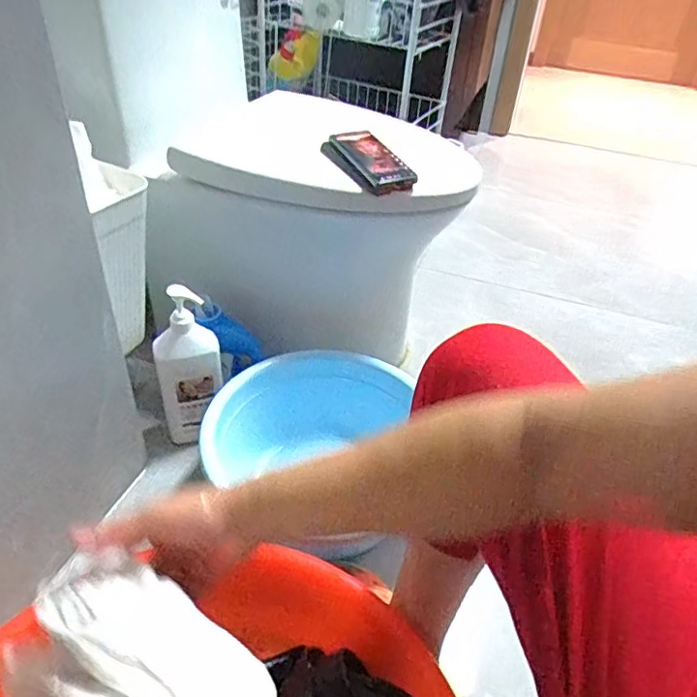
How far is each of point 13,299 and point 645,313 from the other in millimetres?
1337

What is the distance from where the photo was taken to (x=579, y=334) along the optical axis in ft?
4.83

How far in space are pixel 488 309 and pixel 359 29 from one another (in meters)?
0.74

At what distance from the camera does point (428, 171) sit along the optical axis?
3.987ft

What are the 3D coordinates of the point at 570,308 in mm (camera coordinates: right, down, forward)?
(563, -102, 1435)

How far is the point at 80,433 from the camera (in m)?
0.77

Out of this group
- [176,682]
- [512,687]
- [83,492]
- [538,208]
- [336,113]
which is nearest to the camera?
[176,682]

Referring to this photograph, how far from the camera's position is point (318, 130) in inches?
46.95

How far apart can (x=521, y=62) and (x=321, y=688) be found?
2557 millimetres

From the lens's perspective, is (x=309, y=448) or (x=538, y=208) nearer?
(x=309, y=448)

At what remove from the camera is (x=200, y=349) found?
0.87 metres

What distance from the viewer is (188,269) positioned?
41.19 inches

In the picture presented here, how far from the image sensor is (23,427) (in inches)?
26.69

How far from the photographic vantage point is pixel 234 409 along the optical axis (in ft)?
3.06

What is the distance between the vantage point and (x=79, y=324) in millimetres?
709

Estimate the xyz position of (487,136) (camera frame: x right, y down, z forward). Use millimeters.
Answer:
(597, -913, 2434)

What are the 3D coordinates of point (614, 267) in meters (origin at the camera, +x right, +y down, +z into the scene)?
(0.748, -0.227, 1.594)

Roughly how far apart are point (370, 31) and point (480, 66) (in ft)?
2.86

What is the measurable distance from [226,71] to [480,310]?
0.84m

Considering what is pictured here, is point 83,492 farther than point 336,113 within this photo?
No

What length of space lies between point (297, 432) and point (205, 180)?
0.43m

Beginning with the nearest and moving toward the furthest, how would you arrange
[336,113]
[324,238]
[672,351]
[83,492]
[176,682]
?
[176,682] < [83,492] < [324,238] < [336,113] < [672,351]
